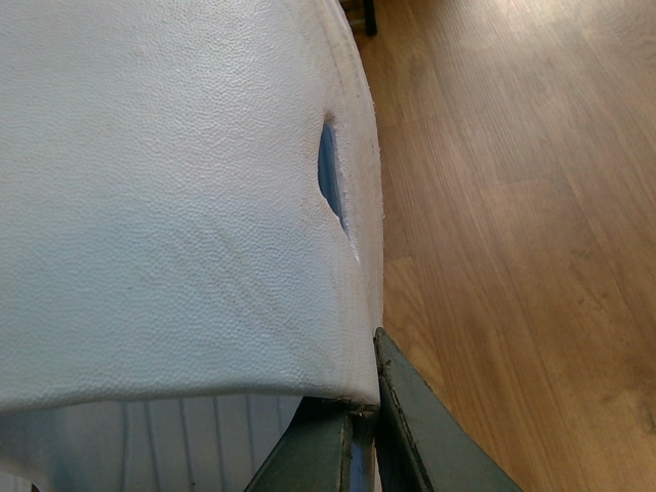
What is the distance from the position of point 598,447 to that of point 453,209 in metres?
0.328

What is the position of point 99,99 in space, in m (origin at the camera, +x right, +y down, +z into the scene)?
(-0.038, -0.025, 0.067)

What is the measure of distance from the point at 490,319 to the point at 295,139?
1.617 ft

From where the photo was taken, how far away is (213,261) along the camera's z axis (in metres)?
0.062

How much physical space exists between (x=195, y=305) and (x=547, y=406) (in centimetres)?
50.7

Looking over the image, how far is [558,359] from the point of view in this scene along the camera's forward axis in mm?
476

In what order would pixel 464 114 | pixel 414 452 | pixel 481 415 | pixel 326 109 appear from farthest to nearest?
pixel 464 114 → pixel 481 415 → pixel 326 109 → pixel 414 452

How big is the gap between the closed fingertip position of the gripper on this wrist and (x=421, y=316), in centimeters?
44.4

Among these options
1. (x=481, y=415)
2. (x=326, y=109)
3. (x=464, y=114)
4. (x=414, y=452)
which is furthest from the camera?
(x=464, y=114)

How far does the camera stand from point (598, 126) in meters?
0.611

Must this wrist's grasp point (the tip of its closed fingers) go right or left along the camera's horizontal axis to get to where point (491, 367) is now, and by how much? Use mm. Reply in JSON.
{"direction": "right", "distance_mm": 187}

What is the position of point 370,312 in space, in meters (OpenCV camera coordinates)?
(0.009, 0.013, 0.089)

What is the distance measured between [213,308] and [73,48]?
53 millimetres

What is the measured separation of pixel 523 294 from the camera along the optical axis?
51.8 centimetres

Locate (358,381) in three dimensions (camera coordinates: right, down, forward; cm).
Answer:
(0.5, 2.3, 7.2)

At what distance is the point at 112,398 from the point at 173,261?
2.1 cm

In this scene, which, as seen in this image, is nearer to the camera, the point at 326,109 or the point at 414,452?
the point at 414,452

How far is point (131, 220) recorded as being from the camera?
0.061 metres

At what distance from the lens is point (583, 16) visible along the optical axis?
2.332 ft

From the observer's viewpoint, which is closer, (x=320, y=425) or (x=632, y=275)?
(x=320, y=425)

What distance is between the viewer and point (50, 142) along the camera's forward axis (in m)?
0.064

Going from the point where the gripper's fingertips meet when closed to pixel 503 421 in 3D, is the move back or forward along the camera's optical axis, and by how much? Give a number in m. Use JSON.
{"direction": "forward", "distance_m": 0.358}

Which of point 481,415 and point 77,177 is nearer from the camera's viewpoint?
point 77,177

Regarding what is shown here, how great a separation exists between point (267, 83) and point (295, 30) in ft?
0.056

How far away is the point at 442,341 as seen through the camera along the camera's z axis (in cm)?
50.8

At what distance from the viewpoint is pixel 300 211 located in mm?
71

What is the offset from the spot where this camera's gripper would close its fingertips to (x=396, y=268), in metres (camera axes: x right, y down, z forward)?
(0.085, 0.001, 0.459)
